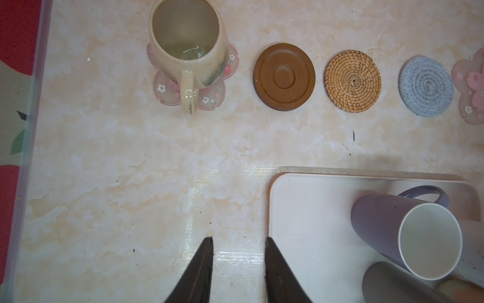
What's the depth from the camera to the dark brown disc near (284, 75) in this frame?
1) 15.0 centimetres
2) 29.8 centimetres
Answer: 2)
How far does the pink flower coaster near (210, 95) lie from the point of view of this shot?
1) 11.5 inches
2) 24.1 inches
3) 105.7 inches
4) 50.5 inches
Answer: 1)
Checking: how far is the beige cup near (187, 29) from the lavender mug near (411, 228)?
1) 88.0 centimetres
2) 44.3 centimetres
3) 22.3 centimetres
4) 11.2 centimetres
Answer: 2)
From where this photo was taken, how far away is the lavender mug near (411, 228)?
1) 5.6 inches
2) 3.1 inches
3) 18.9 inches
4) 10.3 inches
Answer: 4)
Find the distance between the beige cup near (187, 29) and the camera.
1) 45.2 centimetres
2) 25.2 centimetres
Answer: 2)
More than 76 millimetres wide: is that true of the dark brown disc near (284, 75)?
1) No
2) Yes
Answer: 2)
